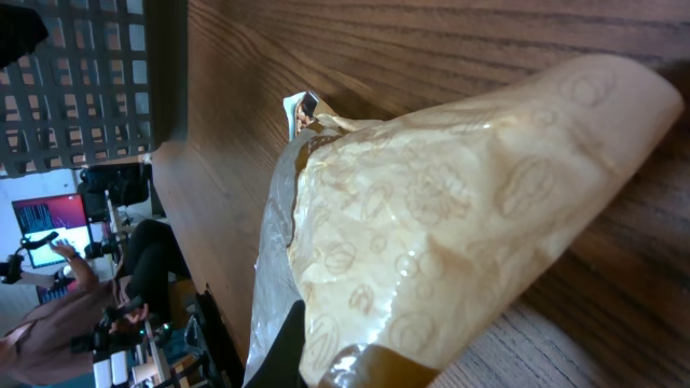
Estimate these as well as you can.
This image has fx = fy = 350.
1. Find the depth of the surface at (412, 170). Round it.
3 inches
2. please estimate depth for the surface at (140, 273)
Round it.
67 inches
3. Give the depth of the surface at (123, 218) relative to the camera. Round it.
90 inches
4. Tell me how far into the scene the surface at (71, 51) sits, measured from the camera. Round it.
13 inches
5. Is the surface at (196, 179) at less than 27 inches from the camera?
Yes
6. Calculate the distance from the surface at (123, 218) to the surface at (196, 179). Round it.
88 inches
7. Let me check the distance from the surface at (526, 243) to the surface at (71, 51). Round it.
17 inches
